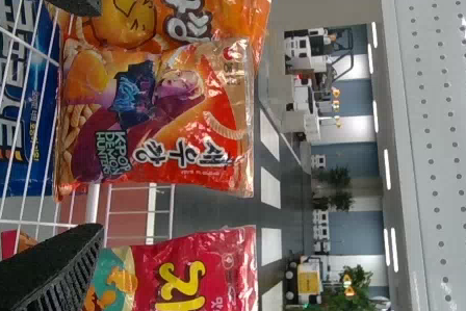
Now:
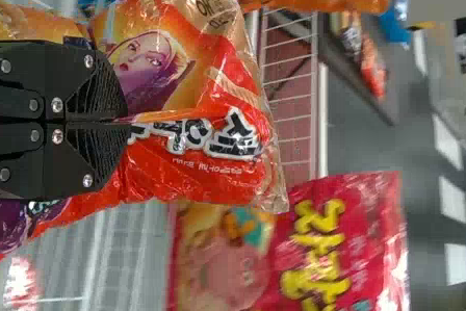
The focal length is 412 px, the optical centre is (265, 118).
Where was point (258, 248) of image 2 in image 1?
out of view
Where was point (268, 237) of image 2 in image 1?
[130, 308]
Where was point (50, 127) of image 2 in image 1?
moved
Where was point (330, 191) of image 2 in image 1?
[192, 253]
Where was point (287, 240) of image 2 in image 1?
[150, 309]
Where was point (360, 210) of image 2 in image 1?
[220, 270]
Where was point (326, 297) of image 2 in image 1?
out of view
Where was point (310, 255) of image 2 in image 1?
out of view
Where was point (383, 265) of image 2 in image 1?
out of view
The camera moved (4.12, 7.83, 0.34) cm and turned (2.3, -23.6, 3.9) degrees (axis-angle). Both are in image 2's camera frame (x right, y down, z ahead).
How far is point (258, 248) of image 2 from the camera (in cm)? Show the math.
Same point in image 1: out of view, so can't triangulate
Depth by eye ≈ 35.3 cm
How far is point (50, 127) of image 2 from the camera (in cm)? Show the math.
Same point in image 1: it moved, so can't triangulate
Depth by eye ≈ 12.9 cm
